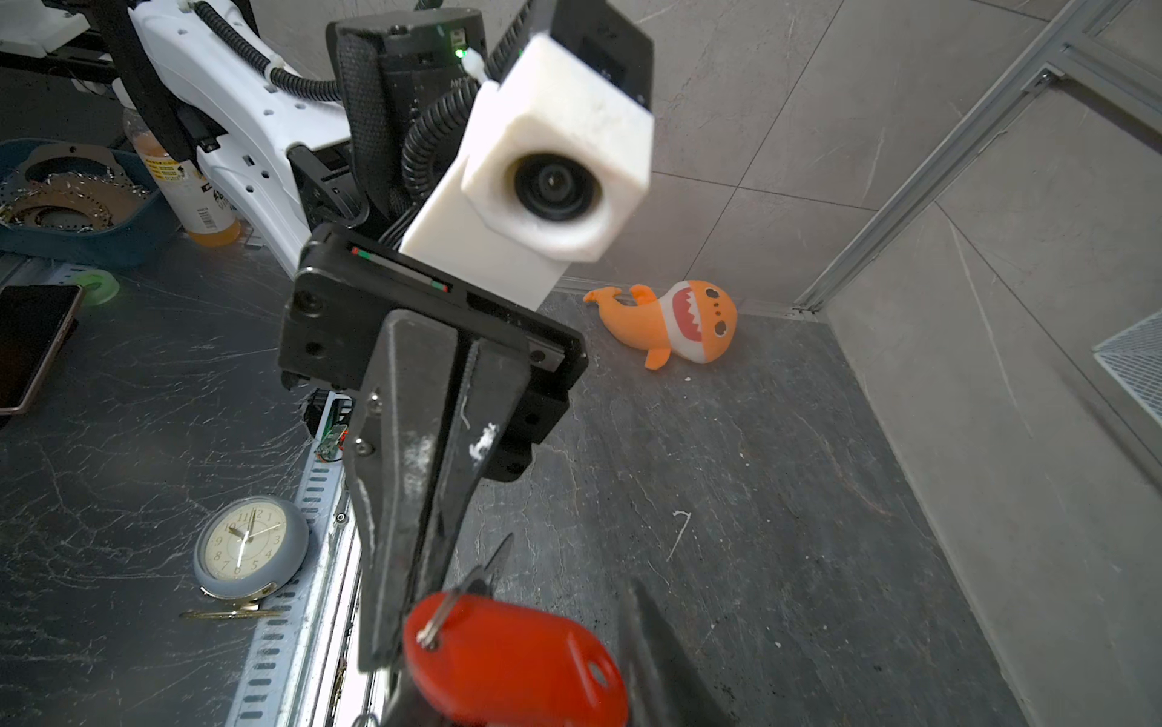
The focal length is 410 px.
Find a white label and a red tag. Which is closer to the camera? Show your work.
White label: pixel (200, 205), depth ≈ 55.4 cm
Red tag: pixel (518, 667), depth ≈ 7.1 cm
Comparison: 7.1 < 55.4
Closer: red tag
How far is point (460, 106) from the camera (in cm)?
12.5
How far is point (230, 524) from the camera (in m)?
0.384
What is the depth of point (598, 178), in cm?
8.1
